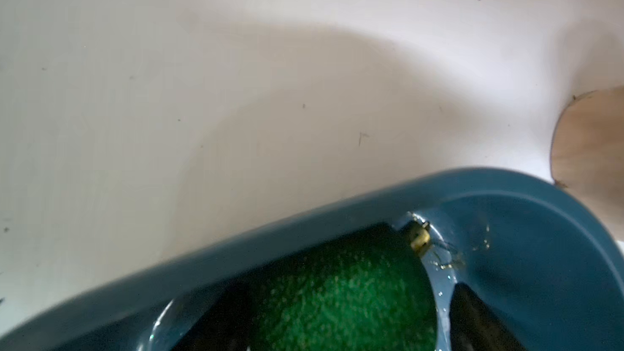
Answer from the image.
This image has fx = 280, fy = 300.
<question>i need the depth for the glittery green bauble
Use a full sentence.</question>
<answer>The glittery green bauble appears at a camera distance of 3.1 in.</answer>
